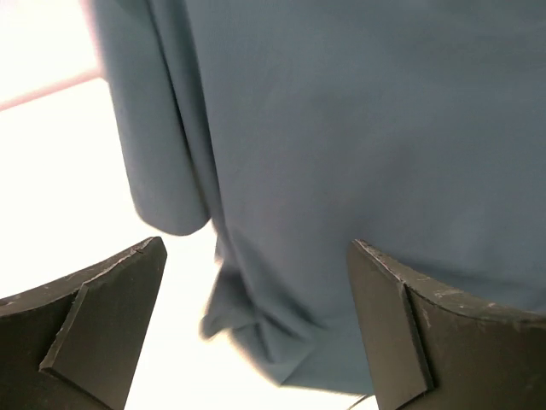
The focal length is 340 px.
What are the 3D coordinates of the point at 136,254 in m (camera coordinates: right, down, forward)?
(-0.047, 0.017, 0.121)

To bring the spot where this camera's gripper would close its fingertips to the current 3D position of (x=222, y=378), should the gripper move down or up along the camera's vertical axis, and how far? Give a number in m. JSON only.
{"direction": "down", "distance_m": 0.201}

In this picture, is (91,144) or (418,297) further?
(91,144)

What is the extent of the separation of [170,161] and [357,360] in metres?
0.342

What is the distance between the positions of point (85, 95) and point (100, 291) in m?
0.705

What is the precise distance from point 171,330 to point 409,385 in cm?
42.2

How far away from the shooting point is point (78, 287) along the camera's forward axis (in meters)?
0.089

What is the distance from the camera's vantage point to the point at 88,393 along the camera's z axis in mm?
89

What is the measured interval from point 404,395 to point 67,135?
0.691 meters

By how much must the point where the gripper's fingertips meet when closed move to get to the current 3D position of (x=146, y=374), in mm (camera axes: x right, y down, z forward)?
(-149, 196, 276)

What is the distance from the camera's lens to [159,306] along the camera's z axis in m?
0.469

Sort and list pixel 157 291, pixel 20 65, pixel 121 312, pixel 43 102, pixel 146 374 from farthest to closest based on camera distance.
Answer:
1. pixel 43 102
2. pixel 20 65
3. pixel 146 374
4. pixel 157 291
5. pixel 121 312

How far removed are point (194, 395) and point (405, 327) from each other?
0.407 meters

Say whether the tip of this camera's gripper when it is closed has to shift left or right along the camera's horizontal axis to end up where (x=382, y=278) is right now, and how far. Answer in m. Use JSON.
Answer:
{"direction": "right", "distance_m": 0.041}

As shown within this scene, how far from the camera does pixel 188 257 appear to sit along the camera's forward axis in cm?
50.7

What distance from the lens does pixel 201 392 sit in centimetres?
41.7

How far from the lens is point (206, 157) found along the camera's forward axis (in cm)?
29.0

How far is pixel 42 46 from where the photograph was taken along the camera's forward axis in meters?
0.577

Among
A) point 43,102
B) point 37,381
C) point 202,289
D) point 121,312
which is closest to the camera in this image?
point 37,381

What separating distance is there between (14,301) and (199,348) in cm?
40.1

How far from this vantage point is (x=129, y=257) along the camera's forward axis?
0.117 metres

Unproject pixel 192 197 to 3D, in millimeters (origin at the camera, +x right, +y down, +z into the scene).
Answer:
(-68, -10, 308)

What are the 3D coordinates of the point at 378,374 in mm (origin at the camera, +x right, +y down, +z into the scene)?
(37, 54, 109)

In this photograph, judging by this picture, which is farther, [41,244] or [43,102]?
[43,102]

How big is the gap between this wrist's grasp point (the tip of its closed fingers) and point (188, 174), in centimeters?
16.6

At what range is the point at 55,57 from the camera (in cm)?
60.2

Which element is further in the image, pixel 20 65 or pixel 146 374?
pixel 20 65
